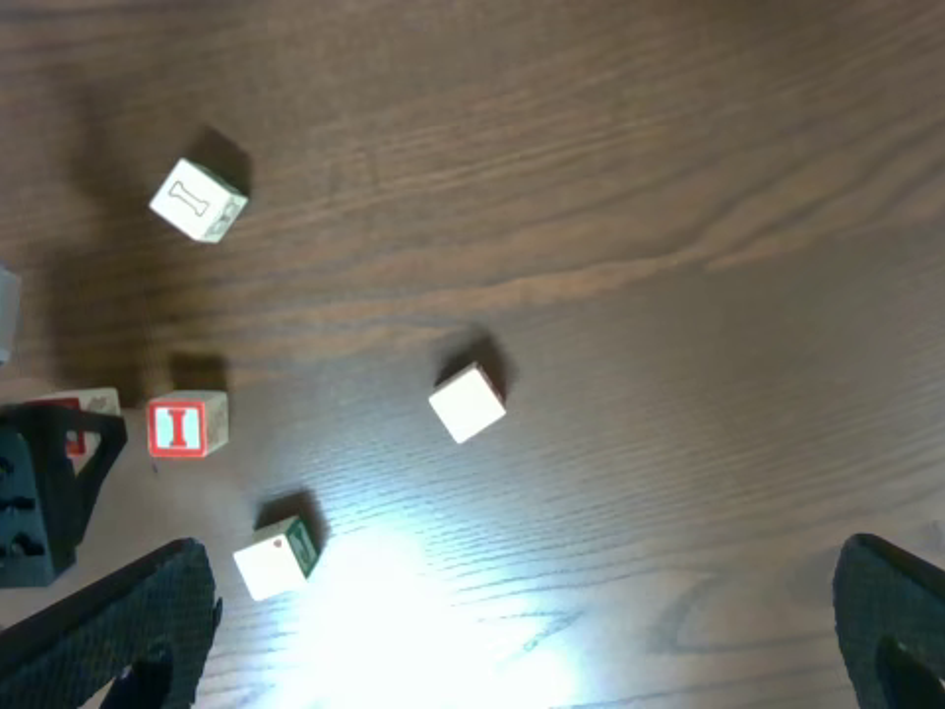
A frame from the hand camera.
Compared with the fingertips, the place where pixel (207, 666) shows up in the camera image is lower.
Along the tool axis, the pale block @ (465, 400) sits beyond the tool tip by 224 mm.
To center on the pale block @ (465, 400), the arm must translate left.
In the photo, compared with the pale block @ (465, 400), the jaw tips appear lower.
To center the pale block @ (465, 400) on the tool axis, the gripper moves 27 mm to the left and 92 mm down.
